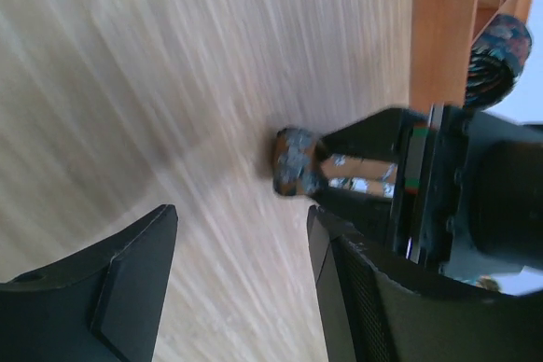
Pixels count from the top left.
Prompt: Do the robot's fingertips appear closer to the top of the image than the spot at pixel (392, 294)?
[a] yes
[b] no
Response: [a] yes

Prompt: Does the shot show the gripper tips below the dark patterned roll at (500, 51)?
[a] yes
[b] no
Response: [a] yes

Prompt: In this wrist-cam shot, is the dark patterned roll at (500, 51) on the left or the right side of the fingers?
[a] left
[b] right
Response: [b] right

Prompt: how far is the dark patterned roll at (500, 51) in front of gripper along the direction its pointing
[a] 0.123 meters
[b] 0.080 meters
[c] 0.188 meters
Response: [c] 0.188 meters

